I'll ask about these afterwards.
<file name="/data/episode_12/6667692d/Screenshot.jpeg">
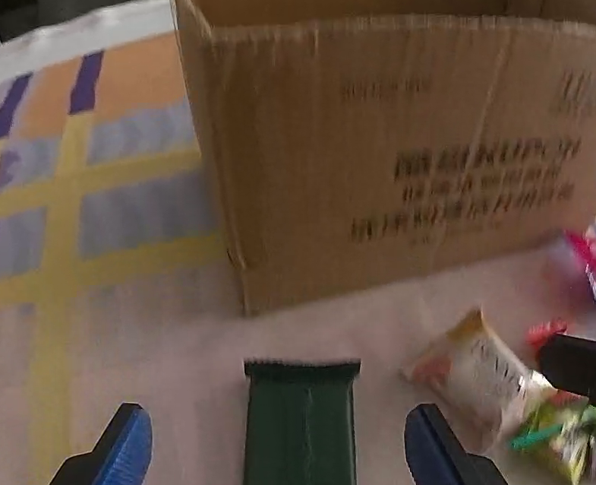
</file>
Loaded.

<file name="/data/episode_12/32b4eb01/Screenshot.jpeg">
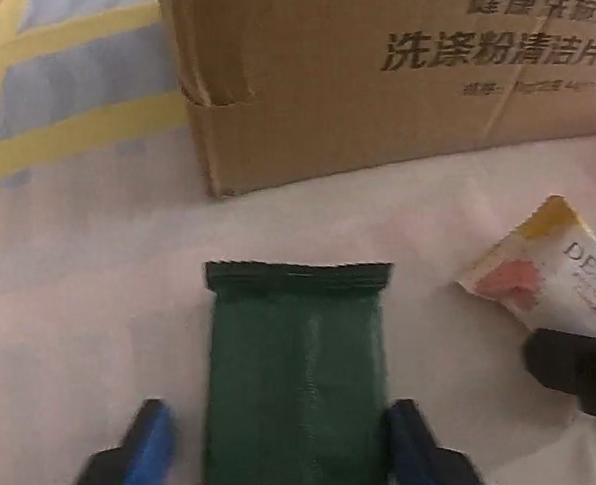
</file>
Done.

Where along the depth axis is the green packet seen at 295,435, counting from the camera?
~10.7 cm
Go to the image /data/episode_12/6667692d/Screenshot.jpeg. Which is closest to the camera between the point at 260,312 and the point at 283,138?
the point at 283,138
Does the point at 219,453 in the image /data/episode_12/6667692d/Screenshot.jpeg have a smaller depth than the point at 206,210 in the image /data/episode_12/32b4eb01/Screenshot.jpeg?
nope
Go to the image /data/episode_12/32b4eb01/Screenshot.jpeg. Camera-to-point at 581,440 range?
~11.5 cm
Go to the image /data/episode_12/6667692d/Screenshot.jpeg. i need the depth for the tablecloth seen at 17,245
~27.1 cm
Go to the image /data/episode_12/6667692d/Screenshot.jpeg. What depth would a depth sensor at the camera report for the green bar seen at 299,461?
~17.8 cm
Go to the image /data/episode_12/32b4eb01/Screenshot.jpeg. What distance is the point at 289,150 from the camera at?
~13.9 cm
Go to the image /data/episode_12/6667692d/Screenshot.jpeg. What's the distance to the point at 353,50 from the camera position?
~13.1 cm
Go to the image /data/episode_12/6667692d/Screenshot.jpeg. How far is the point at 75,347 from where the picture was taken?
~22.3 cm
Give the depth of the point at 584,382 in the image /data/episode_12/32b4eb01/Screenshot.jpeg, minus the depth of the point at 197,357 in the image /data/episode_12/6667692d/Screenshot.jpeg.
-12.4 cm
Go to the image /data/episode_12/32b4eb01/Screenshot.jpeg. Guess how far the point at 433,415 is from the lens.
~12.0 cm
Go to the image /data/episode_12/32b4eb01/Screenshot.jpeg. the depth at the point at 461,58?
~12.1 cm
